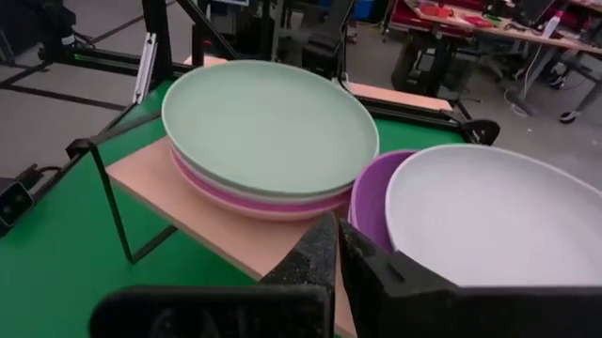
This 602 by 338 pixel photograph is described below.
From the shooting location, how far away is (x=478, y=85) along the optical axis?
3320 mm

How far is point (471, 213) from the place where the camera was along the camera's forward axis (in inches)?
9.99

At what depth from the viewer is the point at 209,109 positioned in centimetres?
29.2

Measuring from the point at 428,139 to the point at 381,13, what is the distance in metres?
3.54

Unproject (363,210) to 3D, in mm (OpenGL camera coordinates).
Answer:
(43, -28, -212)

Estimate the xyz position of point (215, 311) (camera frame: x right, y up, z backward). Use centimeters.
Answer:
(-1.0, -1.7, -3.7)

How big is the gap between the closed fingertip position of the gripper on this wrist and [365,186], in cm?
12.1

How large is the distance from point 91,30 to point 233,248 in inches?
129.77

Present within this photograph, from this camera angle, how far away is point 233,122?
0.30 metres

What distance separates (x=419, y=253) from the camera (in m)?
0.21

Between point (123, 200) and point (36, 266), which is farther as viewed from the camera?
point (123, 200)

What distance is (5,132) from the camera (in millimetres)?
1645

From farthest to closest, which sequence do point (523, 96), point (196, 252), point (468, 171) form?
point (523, 96), point (196, 252), point (468, 171)

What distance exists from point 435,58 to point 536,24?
3.542 ft

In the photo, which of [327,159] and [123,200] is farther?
[123,200]

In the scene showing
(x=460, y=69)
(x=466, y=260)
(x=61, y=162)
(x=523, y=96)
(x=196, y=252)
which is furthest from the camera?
(x=523, y=96)

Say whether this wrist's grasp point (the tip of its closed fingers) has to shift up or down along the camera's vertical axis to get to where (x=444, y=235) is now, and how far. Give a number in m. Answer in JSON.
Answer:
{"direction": "down", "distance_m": 0.031}

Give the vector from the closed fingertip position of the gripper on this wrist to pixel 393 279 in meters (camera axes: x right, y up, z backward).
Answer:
(0.008, -0.003, 0.048)

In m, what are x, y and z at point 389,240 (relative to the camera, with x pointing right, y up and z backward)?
(0.057, -0.045, -0.196)

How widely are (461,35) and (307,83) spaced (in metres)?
2.78

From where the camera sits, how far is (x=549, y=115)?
3010 millimetres

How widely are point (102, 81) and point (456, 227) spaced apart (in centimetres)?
260.2

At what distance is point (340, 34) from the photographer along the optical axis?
2.081 feet

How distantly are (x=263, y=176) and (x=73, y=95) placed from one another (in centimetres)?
234.2

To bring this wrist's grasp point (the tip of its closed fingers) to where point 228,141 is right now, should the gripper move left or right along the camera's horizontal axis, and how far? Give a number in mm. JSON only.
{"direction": "left", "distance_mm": 78}

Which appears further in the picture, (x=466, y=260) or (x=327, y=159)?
(x=327, y=159)

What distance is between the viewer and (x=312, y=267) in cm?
6.7
